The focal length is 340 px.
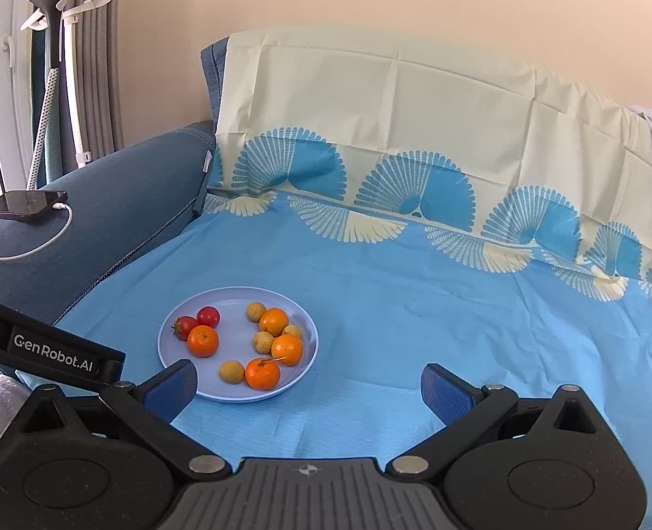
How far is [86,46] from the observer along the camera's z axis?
0.684m

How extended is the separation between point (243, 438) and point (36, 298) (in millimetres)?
303

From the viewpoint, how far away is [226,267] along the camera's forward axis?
55.4 cm

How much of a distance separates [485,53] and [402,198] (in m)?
0.405

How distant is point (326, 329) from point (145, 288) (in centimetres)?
27.7

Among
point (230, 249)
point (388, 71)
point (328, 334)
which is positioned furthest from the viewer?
point (388, 71)

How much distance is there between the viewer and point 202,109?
3.007 ft

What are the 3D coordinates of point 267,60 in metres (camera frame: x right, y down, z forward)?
(-0.126, -0.464, 0.675)

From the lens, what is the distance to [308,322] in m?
0.439

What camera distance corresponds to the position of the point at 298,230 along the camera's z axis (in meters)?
0.677

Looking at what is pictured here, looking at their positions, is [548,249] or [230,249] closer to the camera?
[230,249]

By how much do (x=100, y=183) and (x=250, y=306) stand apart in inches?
12.83

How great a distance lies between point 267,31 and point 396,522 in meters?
0.869

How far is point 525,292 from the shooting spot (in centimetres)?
56.9

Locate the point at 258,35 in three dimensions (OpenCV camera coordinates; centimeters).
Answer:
(-15.0, -54.0, 66.9)

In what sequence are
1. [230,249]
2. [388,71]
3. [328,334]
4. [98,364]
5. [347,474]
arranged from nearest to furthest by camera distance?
[347,474], [98,364], [328,334], [230,249], [388,71]

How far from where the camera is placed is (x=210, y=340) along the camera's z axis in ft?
1.252

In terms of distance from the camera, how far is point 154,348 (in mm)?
383

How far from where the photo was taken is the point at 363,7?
68.8cm

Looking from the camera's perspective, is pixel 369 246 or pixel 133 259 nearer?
pixel 133 259

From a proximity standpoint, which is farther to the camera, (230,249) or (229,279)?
(230,249)

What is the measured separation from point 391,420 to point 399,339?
136 millimetres

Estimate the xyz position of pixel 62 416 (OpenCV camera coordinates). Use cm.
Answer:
(-6.3, 3.6, 5.9)
